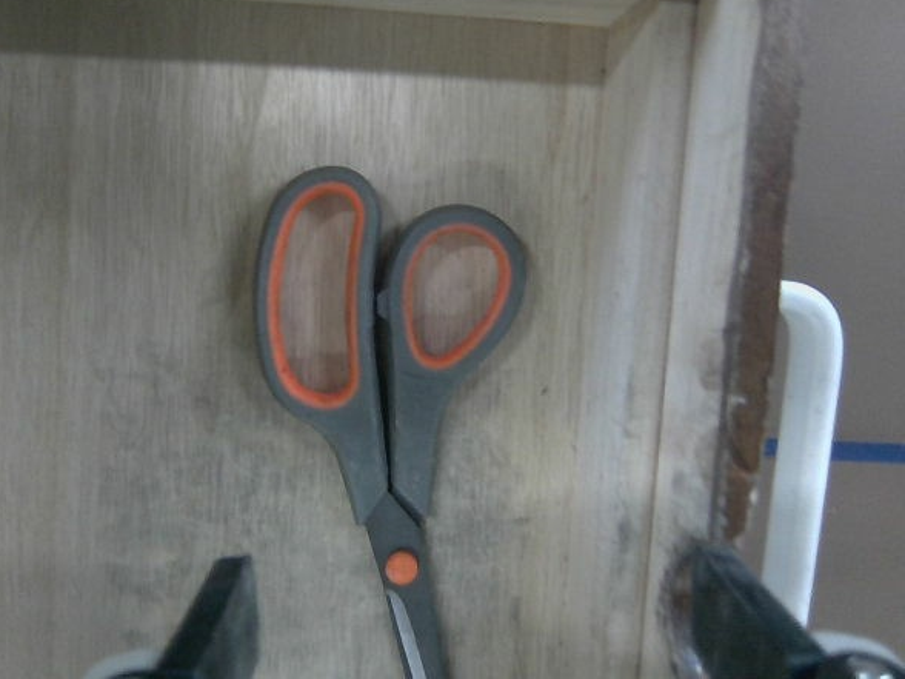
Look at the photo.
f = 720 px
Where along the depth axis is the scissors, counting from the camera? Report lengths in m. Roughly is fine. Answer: I'd say 0.21 m.
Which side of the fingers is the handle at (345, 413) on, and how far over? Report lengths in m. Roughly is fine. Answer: 0.03 m left or so.
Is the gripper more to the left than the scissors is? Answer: nope
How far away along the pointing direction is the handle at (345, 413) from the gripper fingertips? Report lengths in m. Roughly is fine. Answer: Estimated 0.05 m.
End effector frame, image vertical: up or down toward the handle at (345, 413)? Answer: Move up in the image.
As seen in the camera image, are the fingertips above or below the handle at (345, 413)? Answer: The fingertips appear below the handle at (345, 413) in the camera image.
